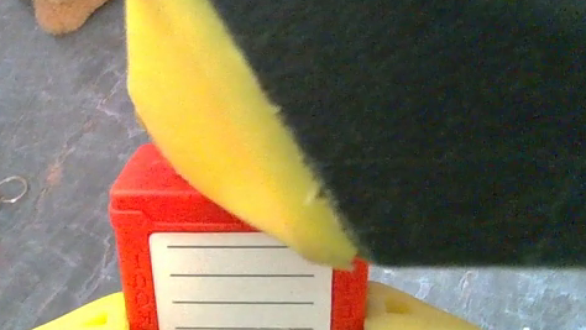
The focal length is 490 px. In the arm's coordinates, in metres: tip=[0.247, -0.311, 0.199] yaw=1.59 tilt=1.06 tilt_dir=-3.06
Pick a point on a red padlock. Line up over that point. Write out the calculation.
Red padlock: at (241, 302)
Spot straight below the gripper: (250, 315)
Gap right in the image ≈ 0.003 m
Gap up in the image ≈ -0.004 m
Image right, in the arm's axes = (cos(yaw), sin(yaw)) = (cos(1.59), sin(1.59)) = (-0.019, 1.000)
Image up, in the arm's axes = (-sin(yaw), cos(yaw)) = (-1.000, -0.019)
Move = gap right * image right + gap up * image up = 0.003 * (-0.019, 1.000) + (-0.004) * (-1.000, -0.019) = (0.004, 0.003) m
Target = tip + move = (0.247, -0.311) + (0.004, 0.003) = (0.251, -0.308) m
Length of the move = sqrt(0.004^2 + 0.003^2) = 0.005 m
Lined up before the move (within 0.02 m)? 0.005 < 0.02, so yes
